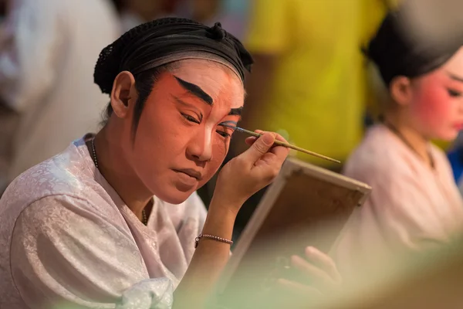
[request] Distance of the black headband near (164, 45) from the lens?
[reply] ~1.57 m
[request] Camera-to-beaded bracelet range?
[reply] ~1.57 m
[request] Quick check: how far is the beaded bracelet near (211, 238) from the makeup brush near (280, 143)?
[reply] ~0.16 m
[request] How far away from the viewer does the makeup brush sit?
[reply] ~1.60 m
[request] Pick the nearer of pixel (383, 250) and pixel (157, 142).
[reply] Pixel (157, 142)
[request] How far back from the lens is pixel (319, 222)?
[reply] ~1.72 m
